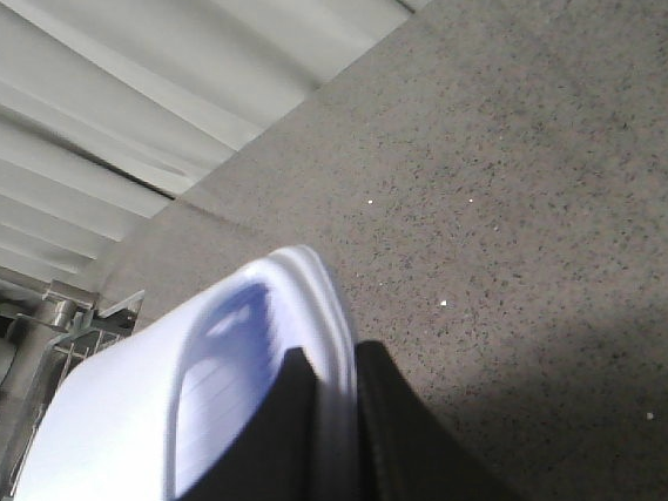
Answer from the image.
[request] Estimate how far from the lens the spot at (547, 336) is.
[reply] The depth of the spot at (547, 336) is 324 mm.
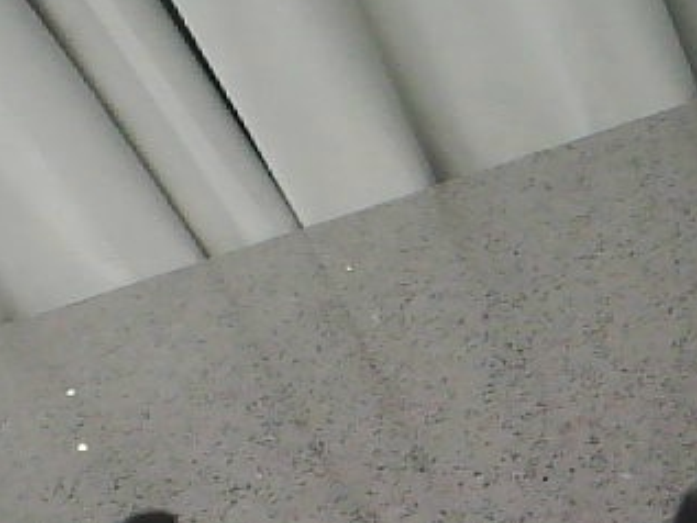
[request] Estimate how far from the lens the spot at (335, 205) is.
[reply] The depth of the spot at (335, 205) is 690 mm.
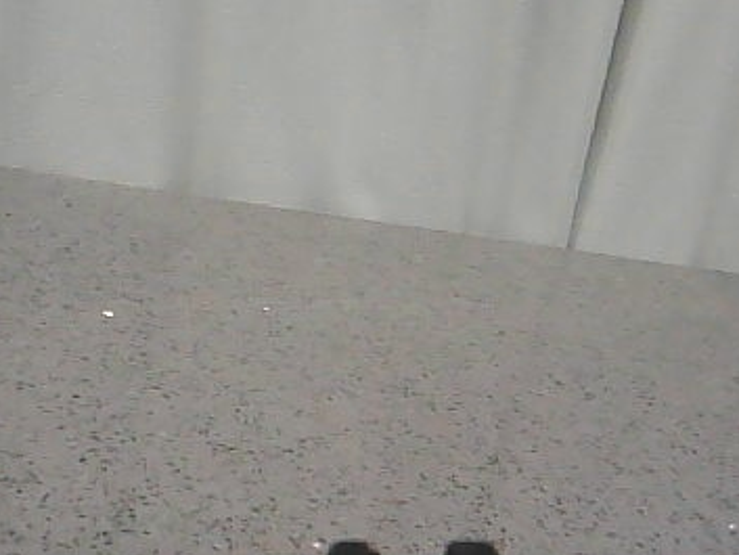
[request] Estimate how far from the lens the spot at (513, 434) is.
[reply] The depth of the spot at (513, 434) is 401 mm.
